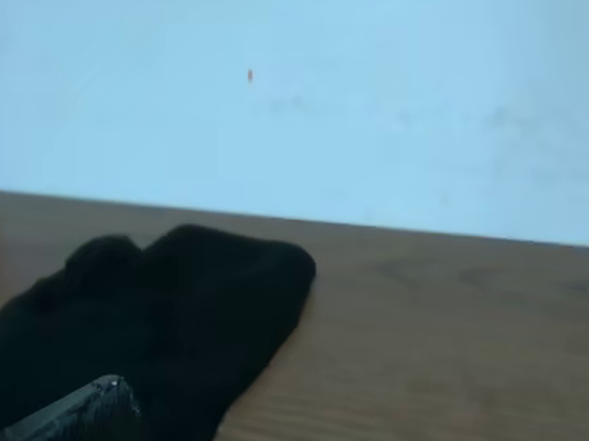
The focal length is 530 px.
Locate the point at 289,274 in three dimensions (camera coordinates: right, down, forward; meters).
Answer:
(-0.003, 0.049, 0.492)

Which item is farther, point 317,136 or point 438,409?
point 317,136

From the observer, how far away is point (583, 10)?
49.7 cm

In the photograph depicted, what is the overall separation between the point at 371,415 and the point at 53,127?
0.534 m

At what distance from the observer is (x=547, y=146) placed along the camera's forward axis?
21.94 inches

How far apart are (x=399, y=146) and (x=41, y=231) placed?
1.332 ft

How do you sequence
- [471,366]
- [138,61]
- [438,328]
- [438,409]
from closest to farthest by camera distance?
1. [438,409]
2. [471,366]
3. [438,328]
4. [138,61]

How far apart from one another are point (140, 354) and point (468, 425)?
0.229 m

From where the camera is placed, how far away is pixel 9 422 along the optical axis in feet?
1.056

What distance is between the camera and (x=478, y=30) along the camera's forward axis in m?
0.530

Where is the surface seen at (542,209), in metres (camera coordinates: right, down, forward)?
(0.289, -0.013, 0.586)

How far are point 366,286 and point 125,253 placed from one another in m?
0.220

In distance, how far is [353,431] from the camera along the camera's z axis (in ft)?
1.151

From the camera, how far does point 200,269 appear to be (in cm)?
48.9

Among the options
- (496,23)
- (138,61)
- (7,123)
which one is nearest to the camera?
(496,23)

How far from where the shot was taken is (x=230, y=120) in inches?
24.96

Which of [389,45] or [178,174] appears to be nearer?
[389,45]

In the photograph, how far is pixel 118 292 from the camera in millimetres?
453

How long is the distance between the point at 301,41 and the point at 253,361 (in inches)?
13.69

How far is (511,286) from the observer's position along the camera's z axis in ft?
1.685

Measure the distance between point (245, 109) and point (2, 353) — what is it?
14.03 inches

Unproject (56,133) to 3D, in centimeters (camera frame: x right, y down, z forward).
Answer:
(-28.3, -10.6, 69.5)
